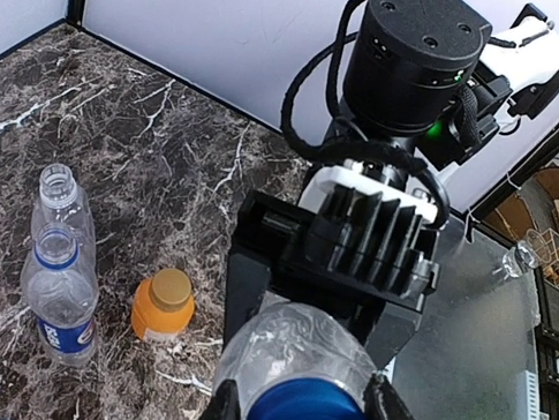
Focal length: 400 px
Operator: Is the separation between the orange bottle at [161, 310] and the camera under 200 mm? Return a boolean.
Robot: false
Operator: The orange bottle at [161, 310] to pixel [38, 385], how far?
Robot: 176 mm
Operator: From this vantage point, how far off is pixel [115, 365]?
Robot: 399 mm
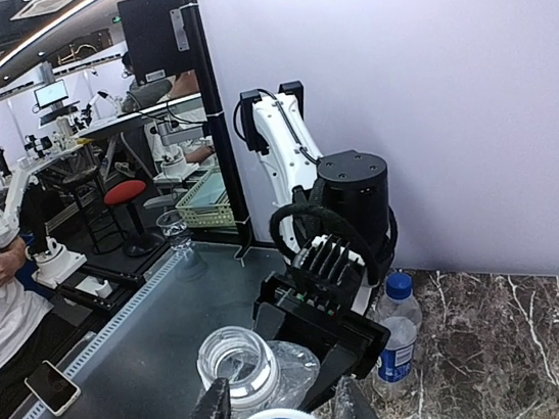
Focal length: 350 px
Operator: Is the separation between pixel [214, 93] and the camera under 600 mm? Return a boolean.
Robot: false
Operator: Pixel [214, 93] to pixel [528, 401], how far?
Robot: 841 mm
Operator: From this vantage point, how far off is pixel [242, 38]?
Robot: 660 mm
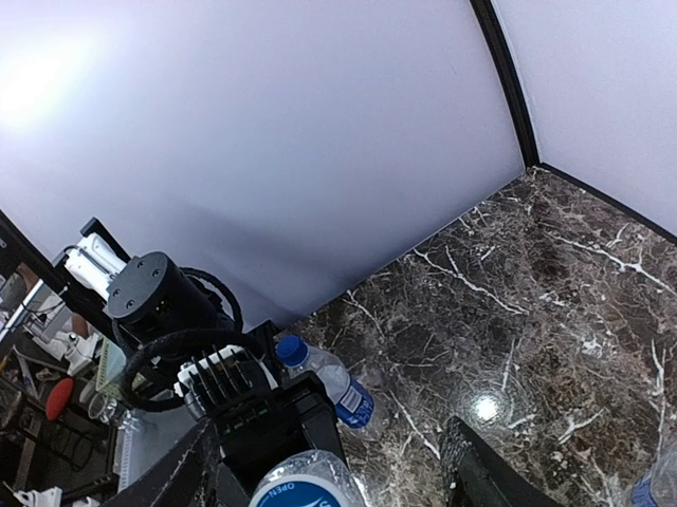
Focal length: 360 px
Operator: Is the separation between pixel [183, 232] and the camera under 300 mm? Return a boolean.
Robot: false
Operator: Pixel [298, 146] to pixel [77, 443], how far?
Robot: 2911 mm
Operator: From this vantage point, how far off is pixel [288, 30]?
Robot: 515 mm
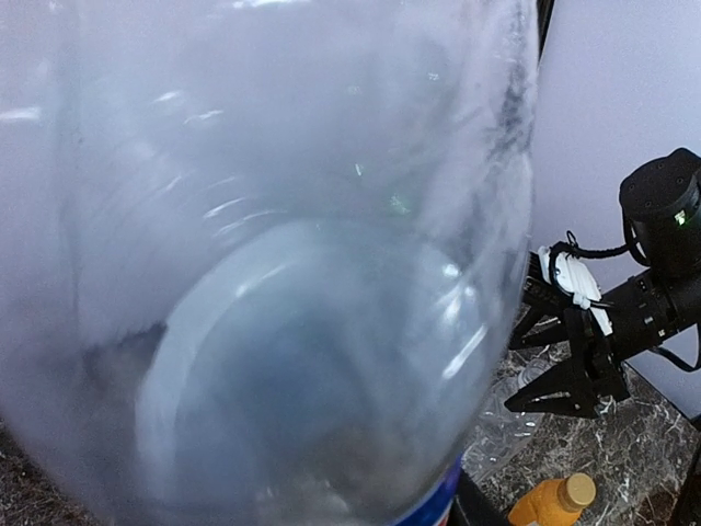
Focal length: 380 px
Operator: Is the separation between pixel [538, 295] and the camera under 310 mm? Return a boolean.
Robot: true
Operator: Pixel [579, 345] to the orange bottle at [553, 502], how far?
Robot: 201 mm
Operator: From this vantage point, how far off is pixel [633, 313]?
Robot: 211 mm
